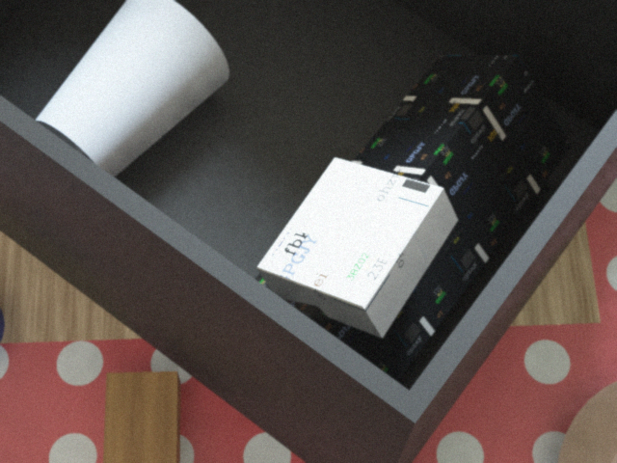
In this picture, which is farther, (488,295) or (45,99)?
(45,99)

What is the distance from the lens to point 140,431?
63.9cm

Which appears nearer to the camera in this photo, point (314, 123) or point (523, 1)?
point (523, 1)

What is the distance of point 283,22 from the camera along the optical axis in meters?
0.772

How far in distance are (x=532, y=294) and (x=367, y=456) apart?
0.203m

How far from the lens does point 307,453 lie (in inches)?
24.95

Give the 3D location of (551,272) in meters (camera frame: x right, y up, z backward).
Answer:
(0.152, -0.026, -0.707)

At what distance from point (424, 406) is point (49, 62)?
42.1 centimetres

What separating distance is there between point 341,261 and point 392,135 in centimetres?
12.2

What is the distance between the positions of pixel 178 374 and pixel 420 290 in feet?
0.515

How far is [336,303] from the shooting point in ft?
1.862

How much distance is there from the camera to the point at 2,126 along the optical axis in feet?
1.638

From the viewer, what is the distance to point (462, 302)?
0.695 meters

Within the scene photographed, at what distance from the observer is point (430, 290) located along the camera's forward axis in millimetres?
633

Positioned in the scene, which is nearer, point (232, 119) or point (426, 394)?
point (426, 394)

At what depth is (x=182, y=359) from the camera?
0.653 metres

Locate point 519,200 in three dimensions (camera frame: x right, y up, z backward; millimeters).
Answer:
(124, 18, -666)
